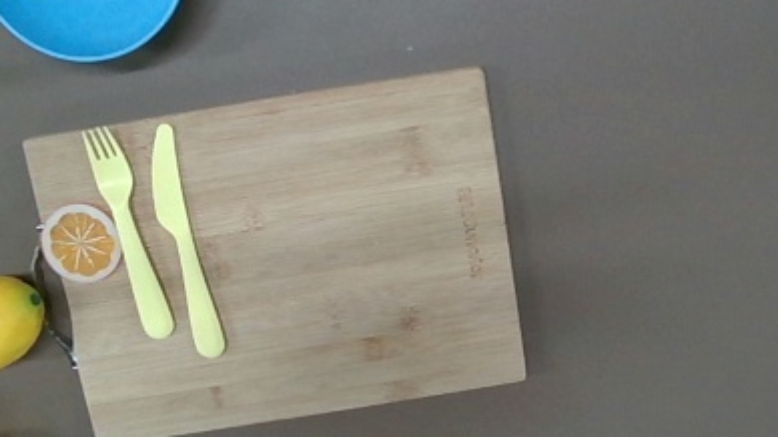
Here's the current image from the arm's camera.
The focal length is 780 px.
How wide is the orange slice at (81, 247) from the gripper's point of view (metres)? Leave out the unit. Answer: 0.056
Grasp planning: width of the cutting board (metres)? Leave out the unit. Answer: 0.323
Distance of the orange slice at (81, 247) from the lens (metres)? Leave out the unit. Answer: 0.554
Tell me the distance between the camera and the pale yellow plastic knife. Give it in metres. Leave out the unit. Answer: 0.551
